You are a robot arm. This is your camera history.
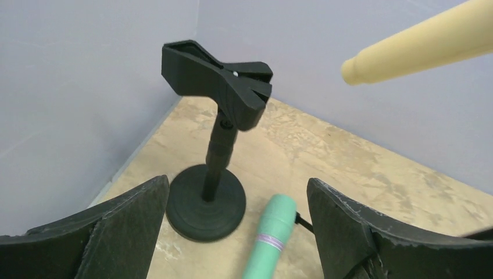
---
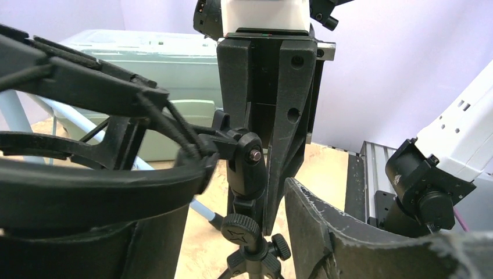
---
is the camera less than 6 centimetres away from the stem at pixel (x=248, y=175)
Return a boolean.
False
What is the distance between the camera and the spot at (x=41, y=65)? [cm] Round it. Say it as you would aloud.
Seven centimetres
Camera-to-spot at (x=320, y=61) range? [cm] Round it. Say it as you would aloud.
Seventeen centimetres
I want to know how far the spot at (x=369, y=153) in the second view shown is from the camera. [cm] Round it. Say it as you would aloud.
Fifty-nine centimetres
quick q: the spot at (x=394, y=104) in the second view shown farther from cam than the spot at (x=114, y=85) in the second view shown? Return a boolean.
True
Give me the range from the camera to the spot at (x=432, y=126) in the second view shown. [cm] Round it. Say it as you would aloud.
Thirty-one centimetres
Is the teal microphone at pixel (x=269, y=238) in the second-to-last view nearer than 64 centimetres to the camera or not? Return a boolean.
True
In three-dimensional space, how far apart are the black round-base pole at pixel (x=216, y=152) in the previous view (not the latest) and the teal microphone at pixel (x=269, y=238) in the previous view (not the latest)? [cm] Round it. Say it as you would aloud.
Fourteen centimetres
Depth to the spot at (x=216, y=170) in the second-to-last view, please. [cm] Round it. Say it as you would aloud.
Twenty-seven centimetres
